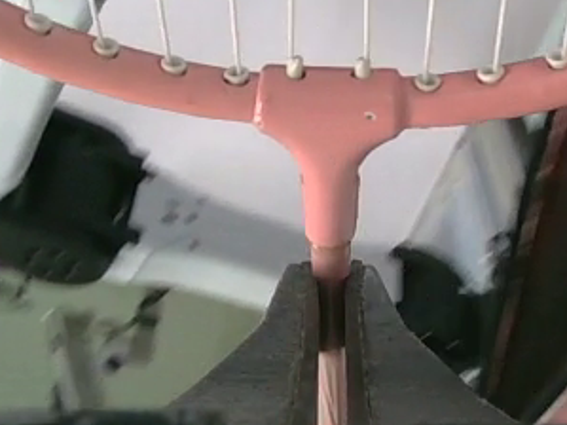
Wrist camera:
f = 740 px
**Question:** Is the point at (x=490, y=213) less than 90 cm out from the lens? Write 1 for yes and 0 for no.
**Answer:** 1

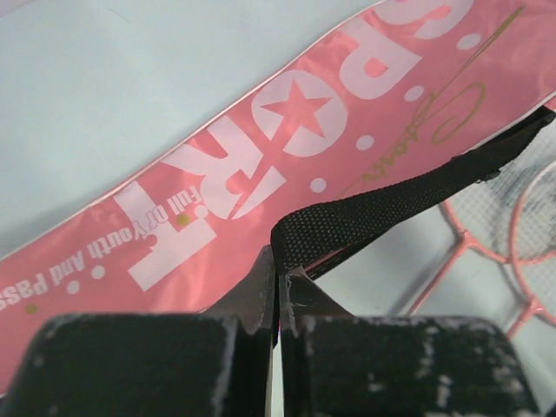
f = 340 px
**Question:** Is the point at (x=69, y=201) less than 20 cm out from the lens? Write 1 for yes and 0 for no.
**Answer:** 0

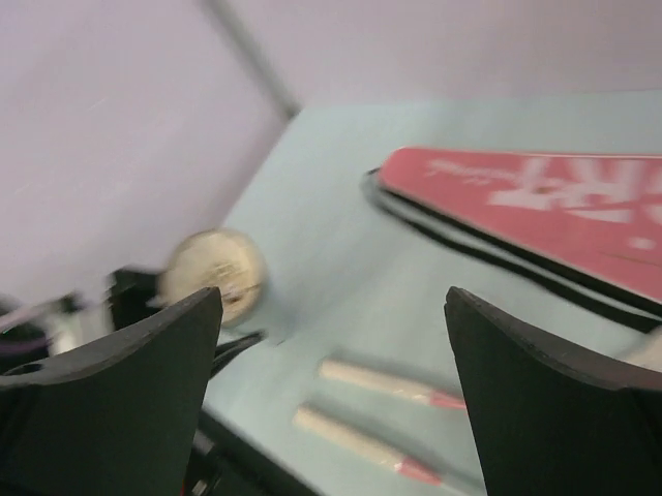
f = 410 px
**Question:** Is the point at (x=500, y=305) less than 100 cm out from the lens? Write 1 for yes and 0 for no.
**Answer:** 1

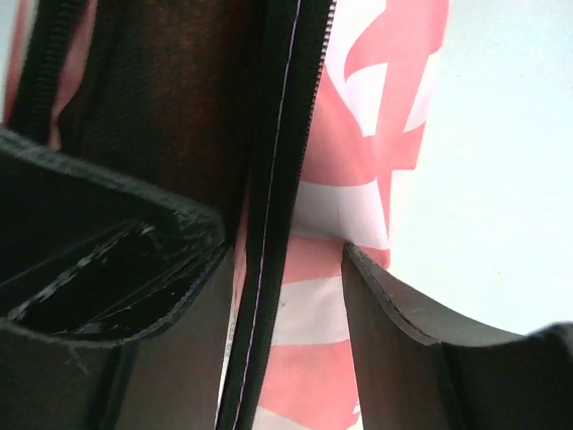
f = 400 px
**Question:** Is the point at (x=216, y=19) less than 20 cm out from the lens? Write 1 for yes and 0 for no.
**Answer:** 1

